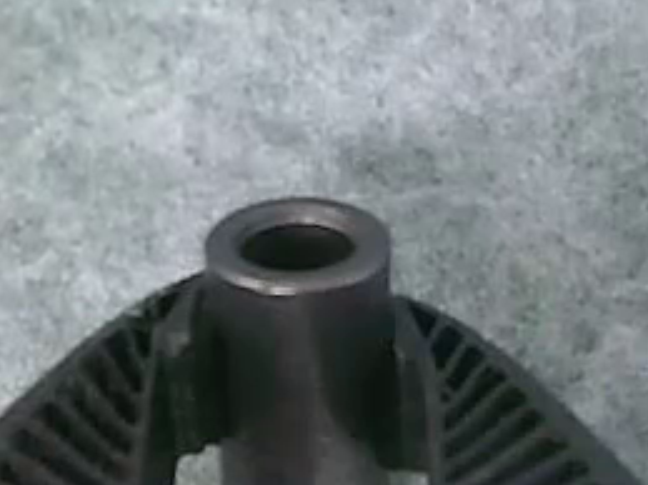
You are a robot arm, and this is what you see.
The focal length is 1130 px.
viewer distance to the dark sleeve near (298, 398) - 11.8 centimetres
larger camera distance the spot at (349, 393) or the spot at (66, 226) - The spot at (66, 226)
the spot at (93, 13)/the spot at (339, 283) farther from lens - The spot at (93, 13)
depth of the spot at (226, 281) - 11.5 centimetres
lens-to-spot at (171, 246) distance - 14.9 centimetres
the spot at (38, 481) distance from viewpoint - 9.8 centimetres
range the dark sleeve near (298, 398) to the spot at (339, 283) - 1.3 centimetres
